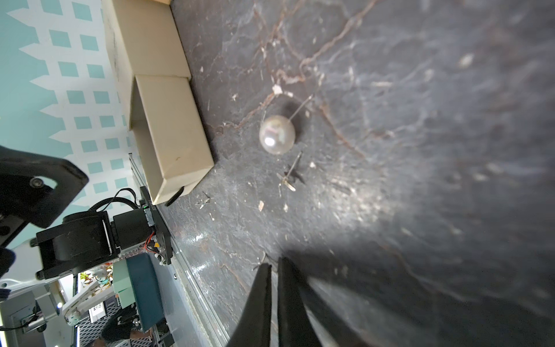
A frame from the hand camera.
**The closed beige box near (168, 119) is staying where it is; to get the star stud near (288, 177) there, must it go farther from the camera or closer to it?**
farther

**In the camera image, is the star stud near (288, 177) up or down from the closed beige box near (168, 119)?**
down

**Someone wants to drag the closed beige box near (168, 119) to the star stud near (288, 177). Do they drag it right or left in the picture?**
right

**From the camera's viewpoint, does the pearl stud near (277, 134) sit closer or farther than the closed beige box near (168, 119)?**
closer

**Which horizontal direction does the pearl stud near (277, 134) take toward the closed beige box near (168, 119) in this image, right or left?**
left

